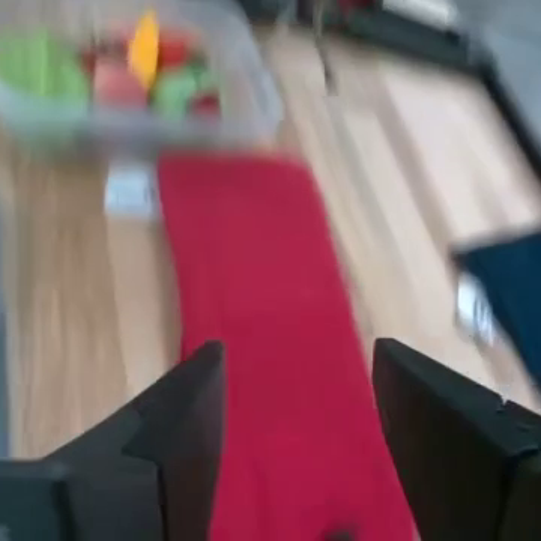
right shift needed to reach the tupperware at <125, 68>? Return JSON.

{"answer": false}

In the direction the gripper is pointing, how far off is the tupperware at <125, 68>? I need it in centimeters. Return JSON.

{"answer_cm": 19.9}

